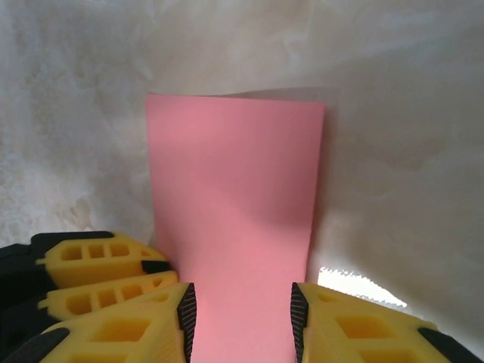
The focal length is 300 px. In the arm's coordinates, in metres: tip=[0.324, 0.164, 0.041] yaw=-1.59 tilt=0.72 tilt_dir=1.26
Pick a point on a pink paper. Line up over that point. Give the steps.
Pink paper: at (234, 160)
Going straight down, the gripper lands at: (294, 259)
Gap right in the image ≈ -0.030 m
Gap up in the image ≈ 0.035 m
Image right, in the arm's axes = (cos(yaw), sin(yaw)) = (cos(-1.59), sin(-1.59)) = (-0.019, -1.000)
Image up, in the arm's axes = (-sin(yaw), cos(yaw)) = (1.000, -0.019)
Move = gap right × image right + gap up × image up = -0.030 × (-0.019, -1.000) + 0.035 × (1.000, -0.019) = (0.036, 0.029) m
Target = tip + move = (0.324, 0.164) + (0.036, 0.029) = (0.360, 0.193) m
Distance to move = √(0.036² + 0.029²) = 0.046 m
Lined up already (within 0.02 m)? 0.046 ≥ 0.02, so no
